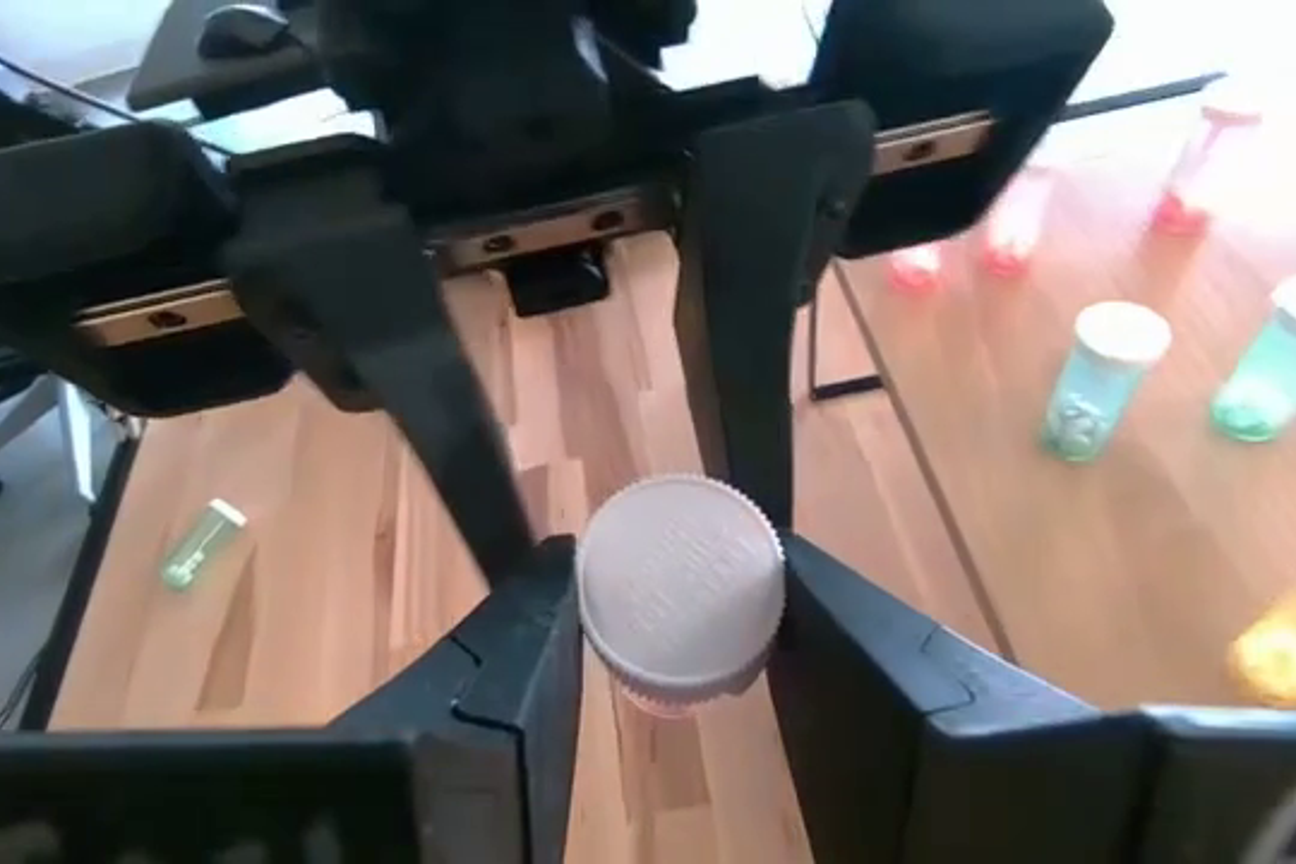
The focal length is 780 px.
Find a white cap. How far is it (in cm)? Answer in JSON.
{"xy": [678, 555], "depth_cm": 9.2}
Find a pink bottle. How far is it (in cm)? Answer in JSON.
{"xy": [1227, 111], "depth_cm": 31.3}
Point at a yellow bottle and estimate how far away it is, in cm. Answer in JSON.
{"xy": [1292, 651], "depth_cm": 23.1}
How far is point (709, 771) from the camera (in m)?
0.40
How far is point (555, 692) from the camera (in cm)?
7.2
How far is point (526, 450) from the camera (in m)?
0.54
